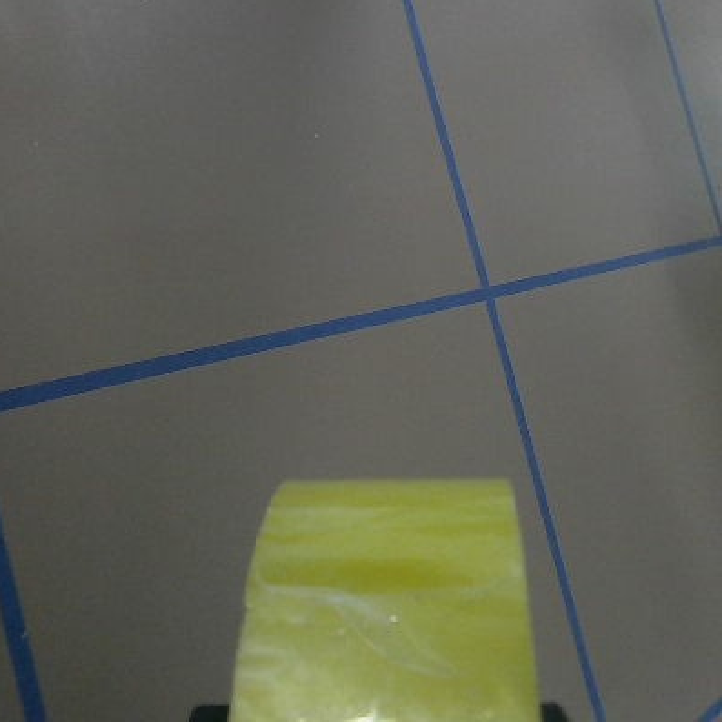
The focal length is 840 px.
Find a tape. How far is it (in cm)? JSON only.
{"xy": [395, 595], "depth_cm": 14.7}
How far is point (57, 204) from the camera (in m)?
0.470
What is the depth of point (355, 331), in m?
0.578
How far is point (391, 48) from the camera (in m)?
0.656
